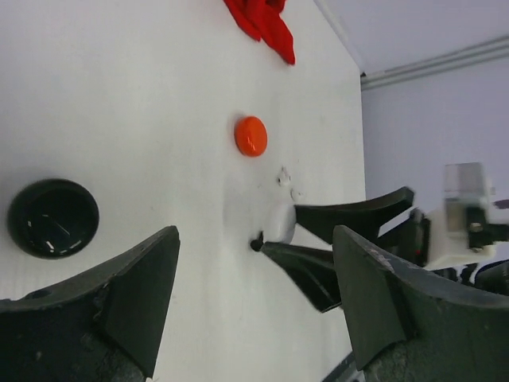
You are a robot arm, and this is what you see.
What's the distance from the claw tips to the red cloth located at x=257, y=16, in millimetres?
About 329 mm
